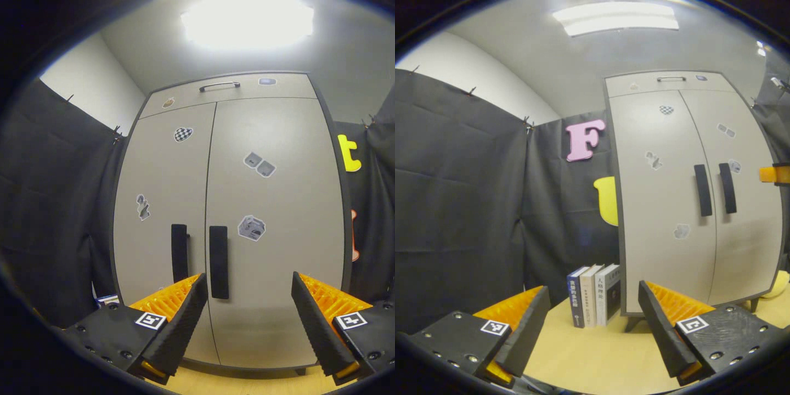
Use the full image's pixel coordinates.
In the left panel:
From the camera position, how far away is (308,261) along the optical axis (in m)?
0.227

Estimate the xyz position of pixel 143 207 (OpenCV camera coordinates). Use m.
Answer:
(-0.124, 0.023, 0.387)

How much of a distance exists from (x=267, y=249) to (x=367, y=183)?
2.769 feet

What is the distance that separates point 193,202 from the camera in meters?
0.338

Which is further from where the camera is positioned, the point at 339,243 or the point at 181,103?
the point at 181,103

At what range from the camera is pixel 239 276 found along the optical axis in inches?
10.62

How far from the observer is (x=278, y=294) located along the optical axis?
0.233 metres

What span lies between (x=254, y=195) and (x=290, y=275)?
17.0cm

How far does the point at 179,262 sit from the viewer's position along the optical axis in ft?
0.928

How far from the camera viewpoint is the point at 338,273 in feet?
0.644

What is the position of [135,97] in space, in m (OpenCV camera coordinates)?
(-0.922, -1.410, 1.831)

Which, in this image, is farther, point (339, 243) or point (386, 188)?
point (386, 188)

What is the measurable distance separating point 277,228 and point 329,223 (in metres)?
0.092

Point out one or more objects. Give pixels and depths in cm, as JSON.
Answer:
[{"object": "shoe cabinet", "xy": [227, 219], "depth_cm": 30.3}, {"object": "stickers", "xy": [251, 227], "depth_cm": 28.2}]

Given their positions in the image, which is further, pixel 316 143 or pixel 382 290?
pixel 382 290

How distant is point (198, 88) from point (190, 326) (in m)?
0.586

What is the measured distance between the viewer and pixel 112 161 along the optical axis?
883mm

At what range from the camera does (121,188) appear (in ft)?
1.421
